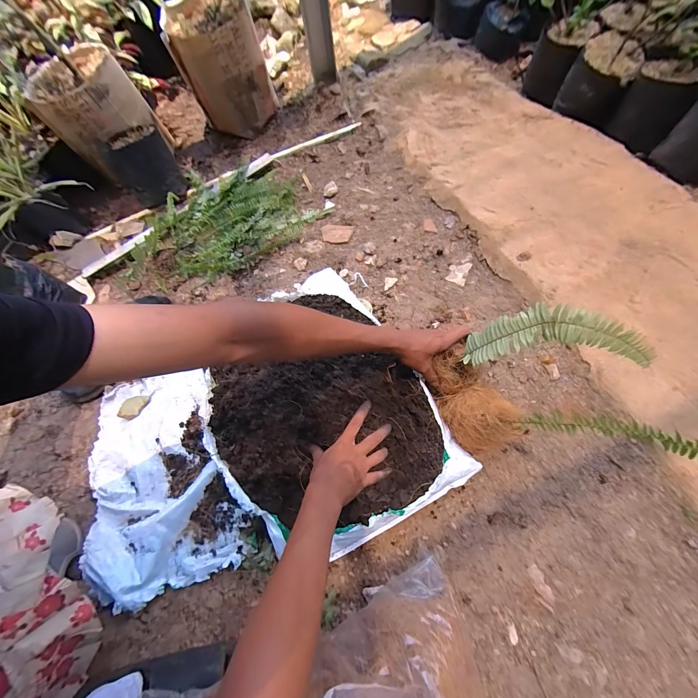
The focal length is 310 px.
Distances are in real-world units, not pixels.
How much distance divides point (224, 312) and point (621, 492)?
671 millimetres

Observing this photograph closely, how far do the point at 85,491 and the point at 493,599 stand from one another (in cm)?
70.8

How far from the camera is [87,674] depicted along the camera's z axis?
43.7 centimetres

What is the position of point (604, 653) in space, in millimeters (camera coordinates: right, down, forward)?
(372, 443, 452)

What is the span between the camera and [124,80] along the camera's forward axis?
0.830 m

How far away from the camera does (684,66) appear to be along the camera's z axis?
694mm

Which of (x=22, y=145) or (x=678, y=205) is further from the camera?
(x=22, y=145)

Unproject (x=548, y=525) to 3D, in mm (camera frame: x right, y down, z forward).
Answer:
(329, 291, 512)

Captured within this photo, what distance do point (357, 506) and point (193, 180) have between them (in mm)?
961

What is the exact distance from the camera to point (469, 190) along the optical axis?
2.477 feet

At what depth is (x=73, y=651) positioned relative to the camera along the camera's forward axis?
41.9 centimetres

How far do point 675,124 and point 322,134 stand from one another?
2.953 ft

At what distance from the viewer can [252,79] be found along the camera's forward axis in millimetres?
917

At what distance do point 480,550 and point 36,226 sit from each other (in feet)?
4.192

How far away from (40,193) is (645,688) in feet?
5.141

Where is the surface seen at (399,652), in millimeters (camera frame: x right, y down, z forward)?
(59, 353, 362)

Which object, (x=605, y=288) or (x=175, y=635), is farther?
(x=605, y=288)

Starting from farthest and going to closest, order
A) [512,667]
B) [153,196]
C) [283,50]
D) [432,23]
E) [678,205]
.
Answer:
[283,50], [432,23], [153,196], [678,205], [512,667]

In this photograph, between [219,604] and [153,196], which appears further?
[153,196]

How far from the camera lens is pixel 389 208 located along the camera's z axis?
81.5 cm

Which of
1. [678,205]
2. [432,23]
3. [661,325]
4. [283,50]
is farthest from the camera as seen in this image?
[283,50]

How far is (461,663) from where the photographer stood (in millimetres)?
374

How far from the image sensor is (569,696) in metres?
0.443
